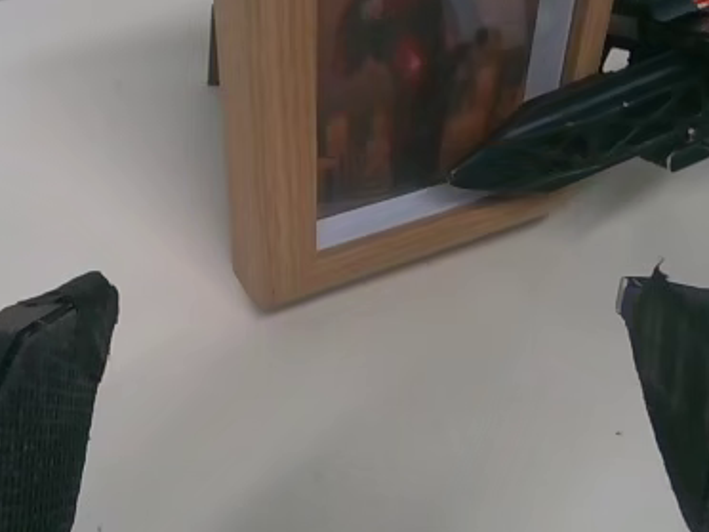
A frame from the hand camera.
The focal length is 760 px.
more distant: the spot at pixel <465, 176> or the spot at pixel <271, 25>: the spot at pixel <465, 176>
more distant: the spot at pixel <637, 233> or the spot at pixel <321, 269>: the spot at pixel <637, 233>
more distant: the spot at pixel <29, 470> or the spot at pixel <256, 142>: the spot at pixel <256, 142>
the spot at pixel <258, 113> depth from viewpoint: 16.7 centimeters
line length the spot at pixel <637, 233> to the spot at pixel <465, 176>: 8.1 centimeters
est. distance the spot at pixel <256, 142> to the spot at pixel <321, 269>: 4.5 centimeters
